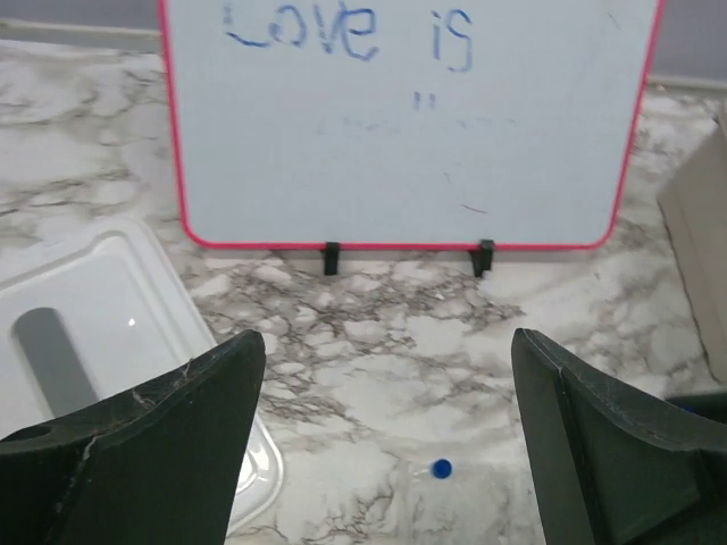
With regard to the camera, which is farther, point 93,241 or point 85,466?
point 93,241

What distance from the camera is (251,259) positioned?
47.8 cm

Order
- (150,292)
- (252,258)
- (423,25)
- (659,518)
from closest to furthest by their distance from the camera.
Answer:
(659,518), (423,25), (150,292), (252,258)

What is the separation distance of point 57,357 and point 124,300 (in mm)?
63

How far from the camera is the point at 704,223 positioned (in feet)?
1.593

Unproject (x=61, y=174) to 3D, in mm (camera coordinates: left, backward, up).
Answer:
(283, -493, 93)

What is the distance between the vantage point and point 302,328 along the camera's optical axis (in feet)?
1.493

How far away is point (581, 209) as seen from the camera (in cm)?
47.5

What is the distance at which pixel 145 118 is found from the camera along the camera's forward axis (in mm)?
532

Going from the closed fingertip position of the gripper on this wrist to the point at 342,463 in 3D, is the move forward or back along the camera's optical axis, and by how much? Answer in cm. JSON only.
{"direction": "forward", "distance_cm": 26.0}

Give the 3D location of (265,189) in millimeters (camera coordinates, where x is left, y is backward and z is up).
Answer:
(85, -442, 73)

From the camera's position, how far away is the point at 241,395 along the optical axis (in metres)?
0.131

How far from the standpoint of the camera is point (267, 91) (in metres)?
0.413

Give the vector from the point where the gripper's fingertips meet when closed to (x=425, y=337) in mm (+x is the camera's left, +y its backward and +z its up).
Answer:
(-51, -316, -42)

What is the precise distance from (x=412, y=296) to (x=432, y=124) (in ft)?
0.535

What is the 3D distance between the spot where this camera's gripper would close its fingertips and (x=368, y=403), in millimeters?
299

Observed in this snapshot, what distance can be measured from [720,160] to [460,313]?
1.001ft

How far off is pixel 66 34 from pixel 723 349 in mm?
776

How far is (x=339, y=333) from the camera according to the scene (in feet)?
1.499

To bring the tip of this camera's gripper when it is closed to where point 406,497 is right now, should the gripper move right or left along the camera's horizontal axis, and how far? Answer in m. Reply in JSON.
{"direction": "right", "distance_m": 0.027}

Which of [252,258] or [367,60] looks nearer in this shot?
[367,60]

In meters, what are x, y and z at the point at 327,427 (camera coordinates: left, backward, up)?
(0.030, -0.421, -0.132)

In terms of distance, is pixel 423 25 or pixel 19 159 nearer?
pixel 423 25

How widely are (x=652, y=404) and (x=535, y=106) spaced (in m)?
0.406

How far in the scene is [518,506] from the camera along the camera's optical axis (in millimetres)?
408

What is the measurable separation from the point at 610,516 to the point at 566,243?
1.479 ft

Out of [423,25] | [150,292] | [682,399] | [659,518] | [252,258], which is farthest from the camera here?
[252,258]
